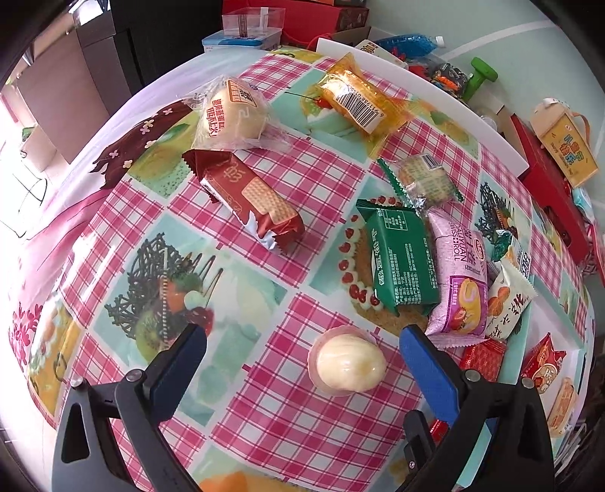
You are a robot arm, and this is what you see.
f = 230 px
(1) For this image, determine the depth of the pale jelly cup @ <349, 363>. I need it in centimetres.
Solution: 11.0
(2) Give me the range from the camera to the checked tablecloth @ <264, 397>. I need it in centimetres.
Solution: 12.9
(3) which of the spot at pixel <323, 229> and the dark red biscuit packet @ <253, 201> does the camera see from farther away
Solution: spot at pixel <323, 229>
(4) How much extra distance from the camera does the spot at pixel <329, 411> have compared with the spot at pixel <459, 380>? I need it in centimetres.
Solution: 7.0
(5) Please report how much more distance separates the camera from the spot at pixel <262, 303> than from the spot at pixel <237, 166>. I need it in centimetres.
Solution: 2.7
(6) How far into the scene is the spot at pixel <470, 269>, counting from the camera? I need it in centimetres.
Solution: 13.7
